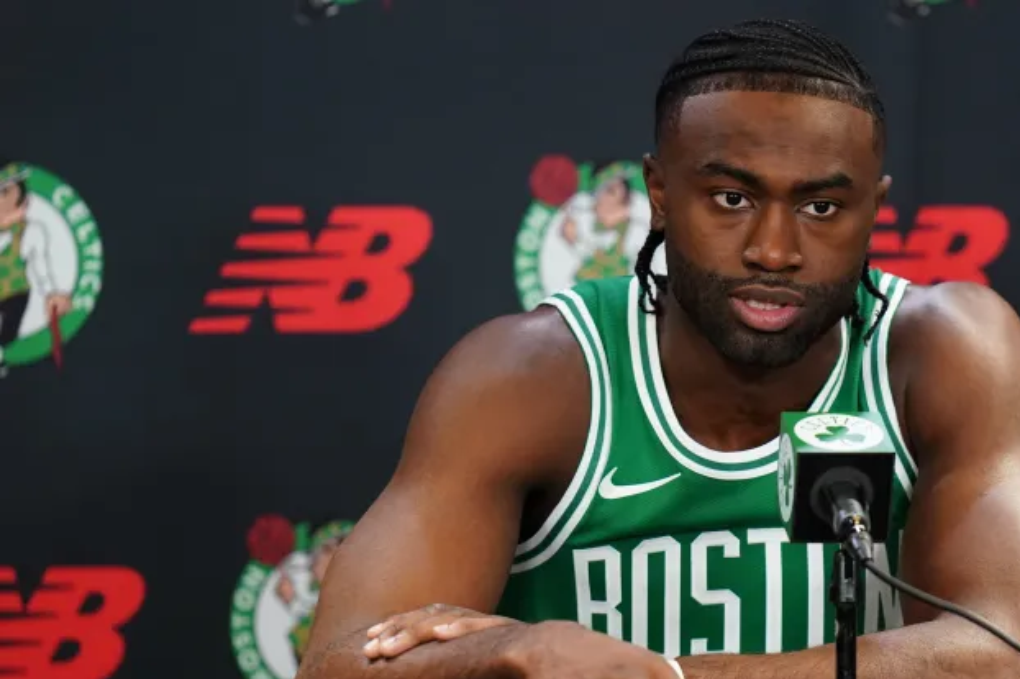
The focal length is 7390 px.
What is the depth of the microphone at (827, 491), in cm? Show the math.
Edges: (860, 413), (860, 559)
True span across the line of sight: about 10.0 cm
Span in pixels = 559 - 413 = 146 px
Distance from the camera = focal length * true span / span in pixels = 7390 * 10.0 / 146 = 506.2 cm
